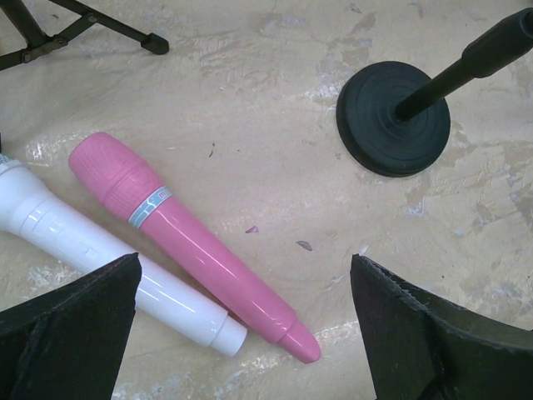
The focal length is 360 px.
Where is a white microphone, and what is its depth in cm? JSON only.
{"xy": [72, 242], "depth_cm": 23.9}
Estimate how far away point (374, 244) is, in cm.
31.8
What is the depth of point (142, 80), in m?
0.30
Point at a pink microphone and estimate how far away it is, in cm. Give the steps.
Pixel: (190, 242)
Edges: (82, 141), (302, 361)
Span in pixels = sqrt((302 - 82)^2 + (361 - 141)^2) = 311 px
Real span: about 22.8 cm
Distance = focal length * real span / span in pixels = 360 * 22.8 / 311 = 26.4 cm
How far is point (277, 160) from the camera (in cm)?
31.3
